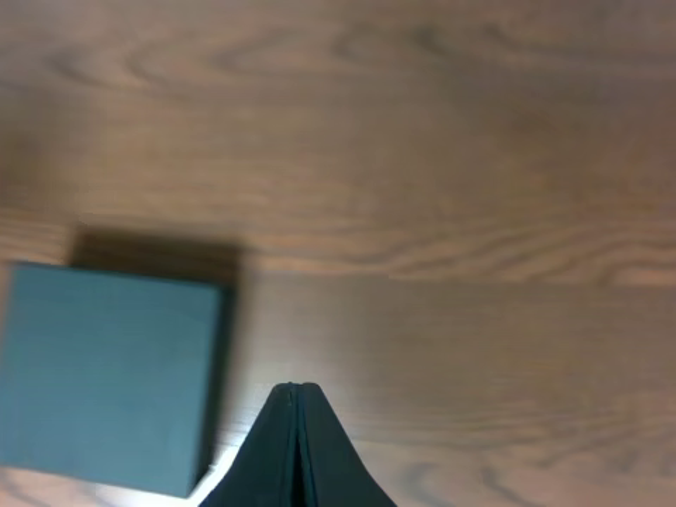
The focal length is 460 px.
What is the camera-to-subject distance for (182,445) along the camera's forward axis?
0.384m

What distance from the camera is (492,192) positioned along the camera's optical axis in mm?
495

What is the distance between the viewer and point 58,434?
381 mm

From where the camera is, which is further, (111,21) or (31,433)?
(111,21)

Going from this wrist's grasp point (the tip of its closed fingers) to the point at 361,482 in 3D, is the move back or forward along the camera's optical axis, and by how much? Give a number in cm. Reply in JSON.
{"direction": "back", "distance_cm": 3.5}

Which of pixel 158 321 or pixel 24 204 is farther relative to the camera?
pixel 24 204

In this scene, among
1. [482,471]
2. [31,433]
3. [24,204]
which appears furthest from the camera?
[24,204]

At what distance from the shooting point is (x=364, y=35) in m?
0.519

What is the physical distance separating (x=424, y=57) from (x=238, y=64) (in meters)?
0.209

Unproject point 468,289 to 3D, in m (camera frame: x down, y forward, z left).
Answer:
(0.037, 0.482, -0.132)

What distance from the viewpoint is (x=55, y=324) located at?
39.5 cm

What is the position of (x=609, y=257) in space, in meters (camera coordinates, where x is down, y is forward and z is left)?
(0.003, 0.486, -0.272)

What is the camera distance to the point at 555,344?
18.68 inches

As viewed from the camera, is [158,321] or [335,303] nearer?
[158,321]

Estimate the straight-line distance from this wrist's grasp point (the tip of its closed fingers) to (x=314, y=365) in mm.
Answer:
387

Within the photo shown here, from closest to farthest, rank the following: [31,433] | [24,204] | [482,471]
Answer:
1. [31,433]
2. [482,471]
3. [24,204]

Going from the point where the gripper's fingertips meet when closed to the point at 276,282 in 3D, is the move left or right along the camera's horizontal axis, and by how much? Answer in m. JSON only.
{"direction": "left", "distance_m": 0.057}

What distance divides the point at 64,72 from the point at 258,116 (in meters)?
0.247

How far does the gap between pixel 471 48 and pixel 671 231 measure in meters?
0.278

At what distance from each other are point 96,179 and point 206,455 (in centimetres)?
32.5

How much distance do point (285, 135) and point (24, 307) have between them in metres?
0.313

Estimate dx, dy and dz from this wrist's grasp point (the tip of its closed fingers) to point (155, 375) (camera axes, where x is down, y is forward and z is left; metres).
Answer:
(0.074, 0.297, 0.152)

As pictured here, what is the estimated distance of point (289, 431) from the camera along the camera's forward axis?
83mm

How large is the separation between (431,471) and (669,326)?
0.273 m

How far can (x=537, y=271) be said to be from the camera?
484 mm

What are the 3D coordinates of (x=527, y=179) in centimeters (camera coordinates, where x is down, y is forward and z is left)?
(-7.7, 49.7, -19.6)

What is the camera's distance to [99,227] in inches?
19.34
